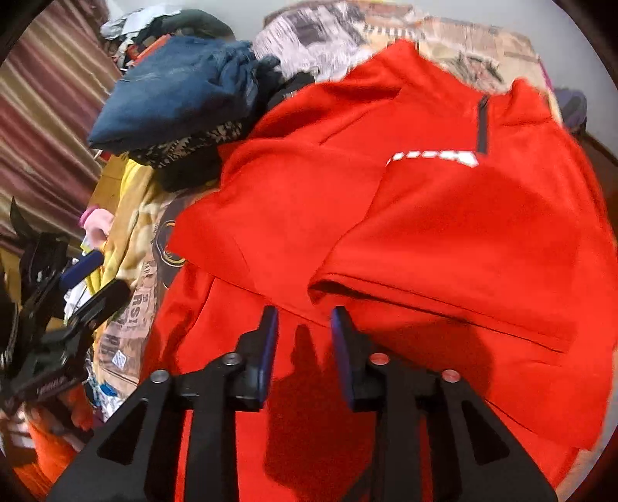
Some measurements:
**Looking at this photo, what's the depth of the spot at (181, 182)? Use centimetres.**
35.4 cm, roughly.

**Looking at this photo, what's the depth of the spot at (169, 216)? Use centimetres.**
35.0 cm, roughly.

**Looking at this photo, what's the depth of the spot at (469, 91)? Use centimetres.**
16.5 cm, roughly.

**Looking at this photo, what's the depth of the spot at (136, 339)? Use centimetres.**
29.0 cm, roughly.

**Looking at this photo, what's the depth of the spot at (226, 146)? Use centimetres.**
26.9 cm, roughly.

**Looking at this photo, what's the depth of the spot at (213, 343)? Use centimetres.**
16.7 cm, roughly.

